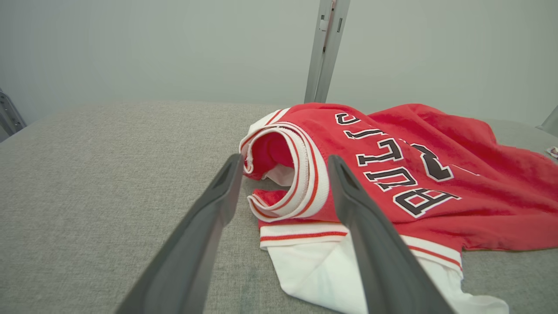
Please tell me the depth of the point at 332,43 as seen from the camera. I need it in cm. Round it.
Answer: The range from the camera to the point at 332,43 is 60 centimeters.
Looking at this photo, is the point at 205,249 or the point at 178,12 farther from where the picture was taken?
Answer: Depth comparison of the point at 205,249 and the point at 178,12: the farther is the point at 178,12.
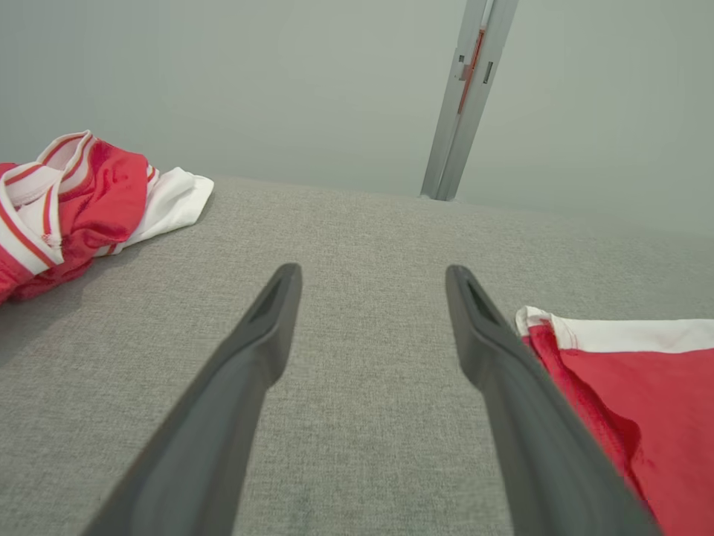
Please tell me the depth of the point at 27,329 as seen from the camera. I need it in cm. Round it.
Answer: The range from the camera to the point at 27,329 is 21 centimeters.
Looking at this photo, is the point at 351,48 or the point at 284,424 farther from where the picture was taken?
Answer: Depth comparison of the point at 351,48 and the point at 284,424: the farther is the point at 351,48.
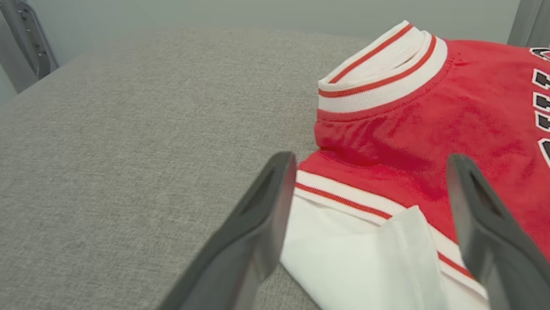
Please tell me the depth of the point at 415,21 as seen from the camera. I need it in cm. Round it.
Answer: The range from the camera to the point at 415,21 is 63 centimeters.
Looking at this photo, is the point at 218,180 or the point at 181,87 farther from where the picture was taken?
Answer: Depth comparison of the point at 218,180 and the point at 181,87: the farther is the point at 181,87.
